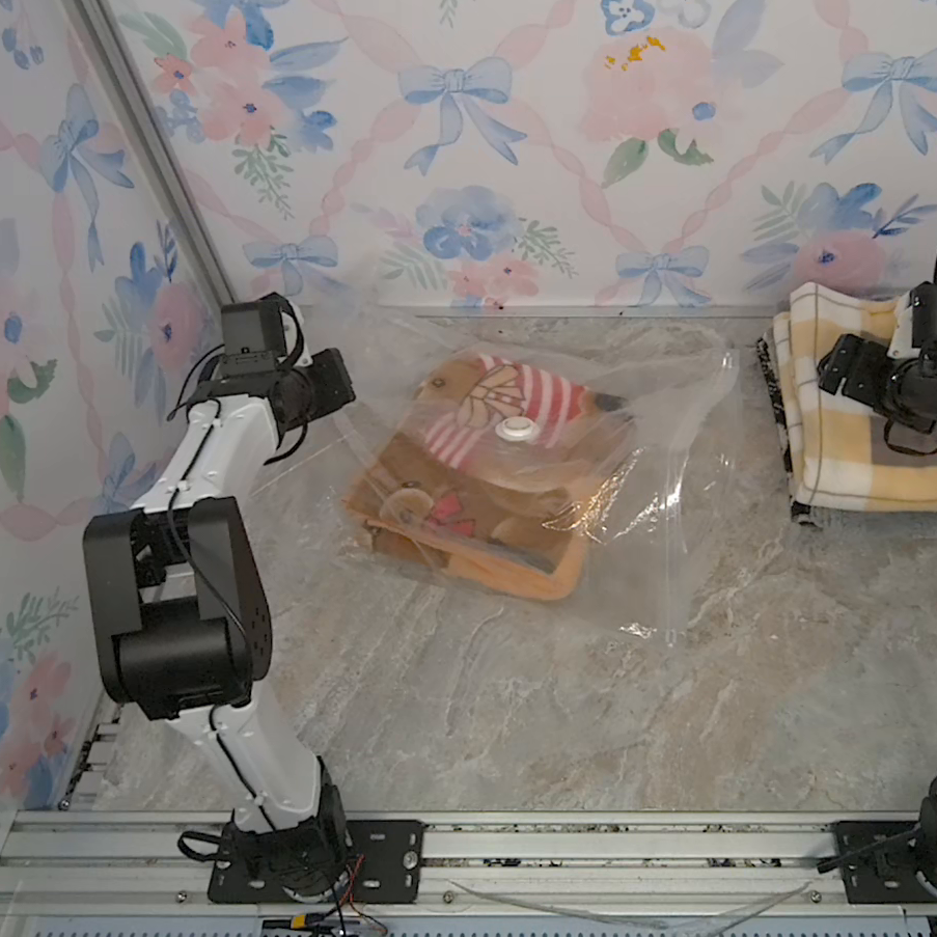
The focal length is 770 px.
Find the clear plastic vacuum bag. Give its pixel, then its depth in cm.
(567, 470), 84.9 cm
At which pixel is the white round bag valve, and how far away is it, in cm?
(507, 429), 92.5 cm
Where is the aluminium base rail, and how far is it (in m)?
(502, 892), 0.747 m
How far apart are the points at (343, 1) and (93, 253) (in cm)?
42.0
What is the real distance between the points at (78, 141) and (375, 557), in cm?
59.1
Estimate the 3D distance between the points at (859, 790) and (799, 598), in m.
0.213
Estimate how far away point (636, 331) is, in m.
1.218
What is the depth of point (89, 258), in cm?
90.8
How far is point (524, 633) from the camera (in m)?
0.907
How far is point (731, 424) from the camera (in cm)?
110.9
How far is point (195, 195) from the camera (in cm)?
109.6
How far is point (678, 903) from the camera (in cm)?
74.4
